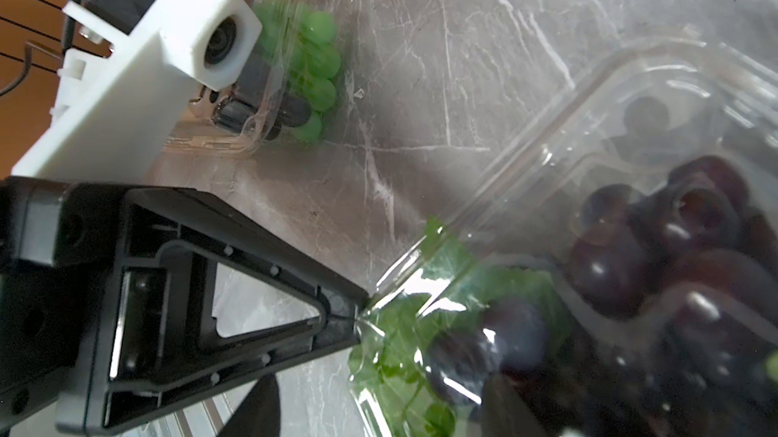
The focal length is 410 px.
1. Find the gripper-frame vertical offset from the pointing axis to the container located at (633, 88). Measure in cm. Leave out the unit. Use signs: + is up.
4.1
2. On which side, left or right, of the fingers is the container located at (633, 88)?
right
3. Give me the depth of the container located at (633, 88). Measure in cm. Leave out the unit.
15.8
